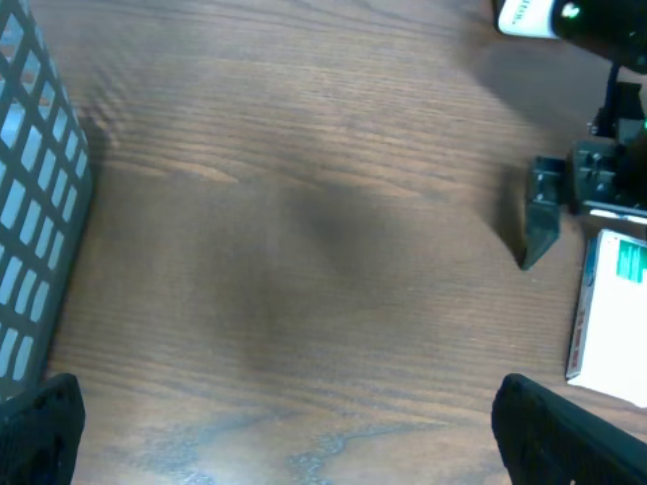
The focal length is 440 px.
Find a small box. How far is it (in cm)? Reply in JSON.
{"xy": [618, 350], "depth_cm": 30.5}
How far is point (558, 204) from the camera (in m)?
0.287
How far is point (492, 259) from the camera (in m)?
0.353
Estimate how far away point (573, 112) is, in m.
0.415
